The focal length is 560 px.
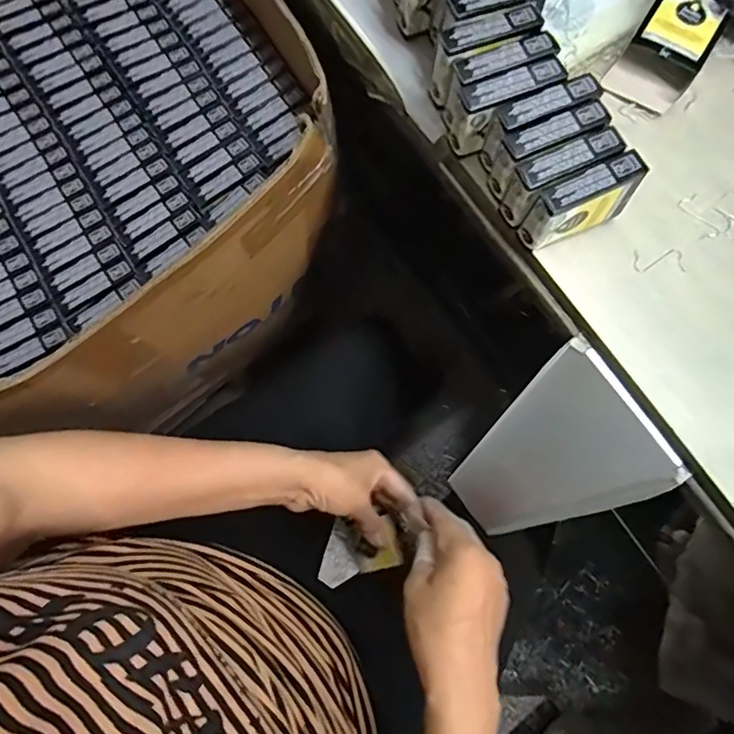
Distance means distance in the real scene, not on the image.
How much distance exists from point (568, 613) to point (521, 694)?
181 millimetres

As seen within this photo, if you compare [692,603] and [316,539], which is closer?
[316,539]

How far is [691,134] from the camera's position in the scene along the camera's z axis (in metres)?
0.42

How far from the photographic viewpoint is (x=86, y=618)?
0.25 metres

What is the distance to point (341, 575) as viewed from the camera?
60.8 centimetres

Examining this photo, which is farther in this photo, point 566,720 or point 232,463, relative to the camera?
point 566,720

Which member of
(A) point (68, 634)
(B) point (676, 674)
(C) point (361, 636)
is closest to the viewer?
(A) point (68, 634)

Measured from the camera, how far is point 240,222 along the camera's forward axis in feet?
1.47

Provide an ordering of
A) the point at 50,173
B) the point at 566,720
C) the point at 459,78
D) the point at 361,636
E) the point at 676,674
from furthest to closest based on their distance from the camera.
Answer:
1. the point at 566,720
2. the point at 676,674
3. the point at 361,636
4. the point at 50,173
5. the point at 459,78

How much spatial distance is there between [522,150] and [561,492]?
9.77 inches

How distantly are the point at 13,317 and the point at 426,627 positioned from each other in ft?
1.34

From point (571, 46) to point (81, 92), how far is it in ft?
1.44

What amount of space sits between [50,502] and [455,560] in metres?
0.27

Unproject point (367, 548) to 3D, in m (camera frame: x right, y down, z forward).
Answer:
(0.000, 0.169, 0.532)

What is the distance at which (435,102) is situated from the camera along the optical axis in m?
0.42

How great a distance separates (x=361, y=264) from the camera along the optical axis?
97.5 cm

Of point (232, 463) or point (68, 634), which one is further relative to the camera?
point (232, 463)

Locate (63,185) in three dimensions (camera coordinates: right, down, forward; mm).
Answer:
(-273, -163, 507)

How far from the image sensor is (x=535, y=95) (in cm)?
36.7

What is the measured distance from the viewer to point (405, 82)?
436 millimetres

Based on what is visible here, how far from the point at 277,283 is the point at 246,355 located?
10.93 inches

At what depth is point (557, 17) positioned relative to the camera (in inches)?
17.46

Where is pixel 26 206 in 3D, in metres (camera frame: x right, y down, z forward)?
(-0.302, -0.143, 0.499)
